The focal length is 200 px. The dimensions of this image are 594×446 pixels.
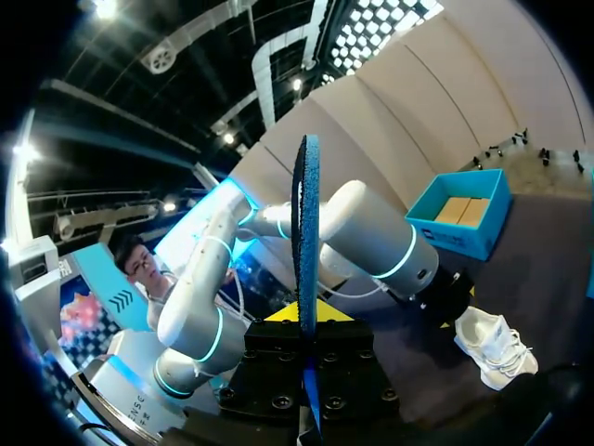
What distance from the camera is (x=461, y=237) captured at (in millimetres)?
469

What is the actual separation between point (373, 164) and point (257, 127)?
220.71 inches

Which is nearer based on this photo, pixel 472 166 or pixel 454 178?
pixel 454 178

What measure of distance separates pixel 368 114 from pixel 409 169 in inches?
30.07

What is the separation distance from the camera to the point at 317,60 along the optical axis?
14.457ft

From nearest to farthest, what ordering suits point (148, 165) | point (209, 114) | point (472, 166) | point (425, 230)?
1. point (425, 230)
2. point (472, 166)
3. point (148, 165)
4. point (209, 114)

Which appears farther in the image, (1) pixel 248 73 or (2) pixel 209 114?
(2) pixel 209 114

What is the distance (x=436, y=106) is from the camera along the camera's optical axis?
5.346ft

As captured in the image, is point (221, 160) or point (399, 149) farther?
point (221, 160)

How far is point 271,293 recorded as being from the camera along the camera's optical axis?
2.20 m

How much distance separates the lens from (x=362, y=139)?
1.74 metres

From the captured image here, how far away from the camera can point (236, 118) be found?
5.19 meters

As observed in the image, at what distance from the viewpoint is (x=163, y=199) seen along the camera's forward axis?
4943 mm

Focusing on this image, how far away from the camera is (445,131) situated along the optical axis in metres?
1.76

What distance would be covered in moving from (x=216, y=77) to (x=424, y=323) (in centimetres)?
528.3

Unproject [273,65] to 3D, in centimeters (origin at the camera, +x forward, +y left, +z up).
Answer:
(394.0, 101.8, 450.1)

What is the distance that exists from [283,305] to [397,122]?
102.36 inches

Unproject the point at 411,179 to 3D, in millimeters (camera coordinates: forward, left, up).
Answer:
(1935, -1134, 546)

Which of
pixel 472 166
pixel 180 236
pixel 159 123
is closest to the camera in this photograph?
pixel 180 236

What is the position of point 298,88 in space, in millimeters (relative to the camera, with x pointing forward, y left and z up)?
(5069, 376, 4447)

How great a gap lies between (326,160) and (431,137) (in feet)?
4.61

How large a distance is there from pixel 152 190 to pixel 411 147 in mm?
6435

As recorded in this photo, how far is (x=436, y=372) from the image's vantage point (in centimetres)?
31.2
